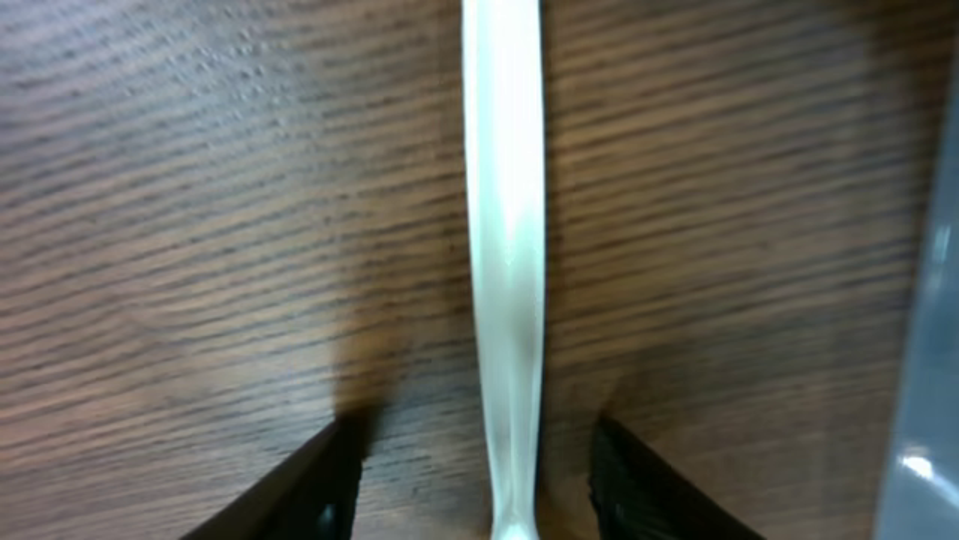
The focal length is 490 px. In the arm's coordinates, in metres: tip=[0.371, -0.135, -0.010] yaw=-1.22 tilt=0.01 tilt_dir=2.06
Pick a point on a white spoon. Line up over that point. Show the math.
White spoon: pixel (517, 336)
Where the gripper would land: (474, 436)
Error right in the image ≈ 0.007 m
Error up in the image ≈ 0.026 m
Image right, in the arm's axes = (cos(yaw), sin(yaw)) = (cos(-1.22), sin(-1.22)) = (0.344, -0.939)
Image up, in the arm's axes = (-sin(yaw), cos(yaw)) = (0.939, 0.344)
Move = error right · image right + error up · image up = 0.007 · (0.344, -0.939) + 0.026 · (0.939, 0.344) = (0.027, 0.002) m
Goal = tip + move = (0.371, -0.135) + (0.027, 0.002) = (0.398, -0.133) m
Length of the move = √(0.027² + 0.002²) = 0.027 m
Lined up before moving (within 0.02 m)? 0.027 ≥ 0.02, so no
